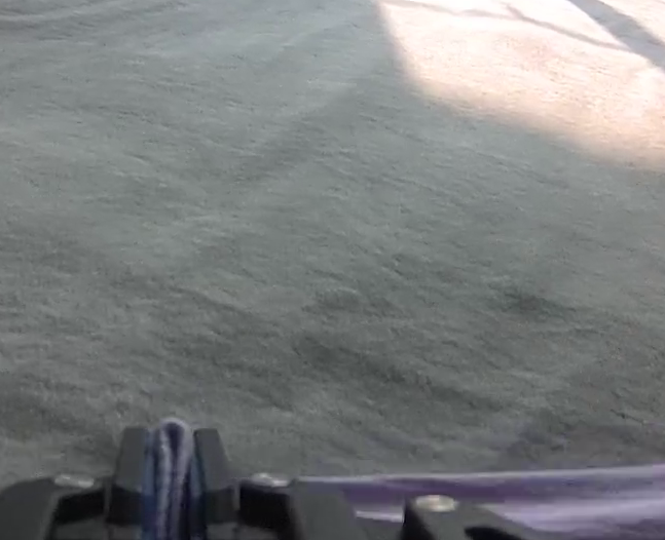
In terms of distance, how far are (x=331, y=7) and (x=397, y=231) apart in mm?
369

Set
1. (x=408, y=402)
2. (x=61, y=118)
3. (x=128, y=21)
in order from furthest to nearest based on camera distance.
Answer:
1. (x=128, y=21)
2. (x=61, y=118)
3. (x=408, y=402)

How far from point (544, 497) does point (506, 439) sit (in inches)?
1.25

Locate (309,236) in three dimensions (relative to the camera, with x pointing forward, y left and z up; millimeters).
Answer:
(269, 8, 12)

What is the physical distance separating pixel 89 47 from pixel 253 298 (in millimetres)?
261

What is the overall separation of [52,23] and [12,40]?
0.045 metres

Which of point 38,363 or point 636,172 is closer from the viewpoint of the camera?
point 38,363

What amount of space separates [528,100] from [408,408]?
313 mm

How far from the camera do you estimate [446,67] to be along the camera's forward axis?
0.491 metres

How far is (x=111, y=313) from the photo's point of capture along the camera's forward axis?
21.3 centimetres

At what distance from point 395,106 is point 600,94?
0.193 m

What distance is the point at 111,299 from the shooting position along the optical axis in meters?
0.218

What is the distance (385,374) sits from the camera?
214 millimetres

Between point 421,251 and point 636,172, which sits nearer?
point 421,251

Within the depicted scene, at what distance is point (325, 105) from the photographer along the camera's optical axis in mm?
387

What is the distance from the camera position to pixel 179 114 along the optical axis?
346 millimetres

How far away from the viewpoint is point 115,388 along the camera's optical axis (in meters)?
0.186

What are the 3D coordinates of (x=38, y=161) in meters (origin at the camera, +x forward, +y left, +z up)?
(0.283, 0.114, 0.043)

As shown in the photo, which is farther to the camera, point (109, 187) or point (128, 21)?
point (128, 21)

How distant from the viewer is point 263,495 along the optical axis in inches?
4.09

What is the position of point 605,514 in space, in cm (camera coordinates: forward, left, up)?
(16.4, -6.5, -5.5)

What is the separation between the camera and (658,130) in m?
0.466

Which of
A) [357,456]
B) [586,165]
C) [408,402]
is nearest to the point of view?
[357,456]
